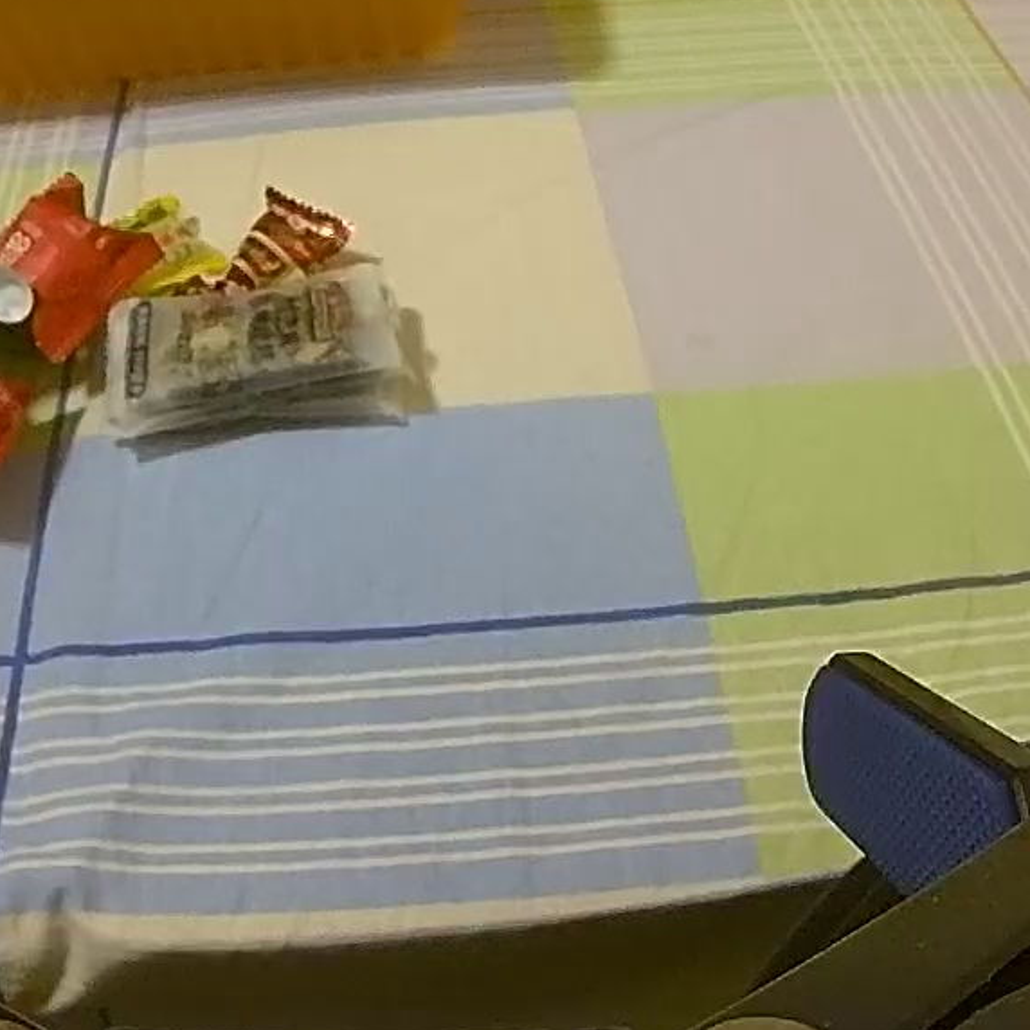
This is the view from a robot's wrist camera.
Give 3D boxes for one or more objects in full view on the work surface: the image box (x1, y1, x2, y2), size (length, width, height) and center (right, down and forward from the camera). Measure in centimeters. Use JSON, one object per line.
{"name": "clear plastic snack packet", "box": [106, 259, 403, 439], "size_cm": [8.3, 5.0, 2.2], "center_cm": [-7.6, -5.0, 38.4]}

